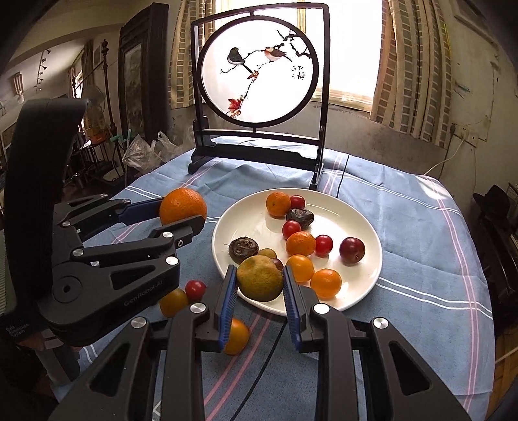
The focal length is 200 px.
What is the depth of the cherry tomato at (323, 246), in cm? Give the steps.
Physical span ≈ 3.2 cm
Opposite edges: (323, 257), (324, 235)
Apparent span = √((324 − 323)² + (257 − 235)²) = 22 px
Depth = focal length × physical span / apparent span = 200 × 3.2 / 22 = 29.1 cm
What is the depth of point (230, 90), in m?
0.414
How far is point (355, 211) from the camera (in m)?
0.329
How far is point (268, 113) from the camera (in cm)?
42.9
